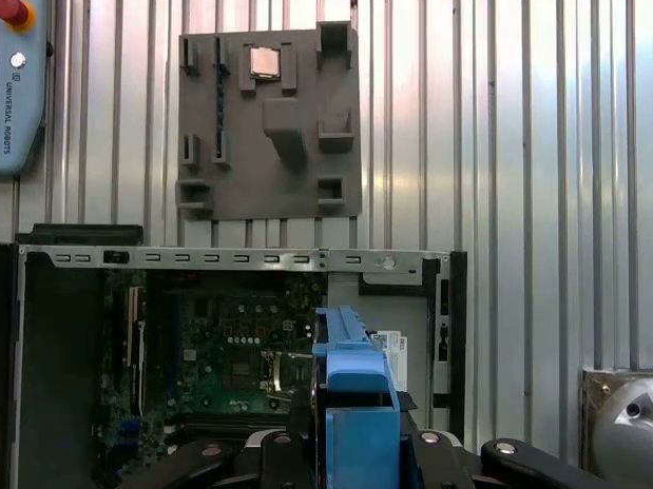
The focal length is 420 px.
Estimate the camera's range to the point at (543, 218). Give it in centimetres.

48.3 centimetres.

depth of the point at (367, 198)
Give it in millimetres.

485 millimetres.

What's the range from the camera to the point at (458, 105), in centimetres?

49.0 centimetres.

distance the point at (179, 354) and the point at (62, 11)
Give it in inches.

17.0 inches.

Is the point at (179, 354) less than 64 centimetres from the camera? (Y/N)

Y.

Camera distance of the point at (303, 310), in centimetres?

45.9 centimetres.

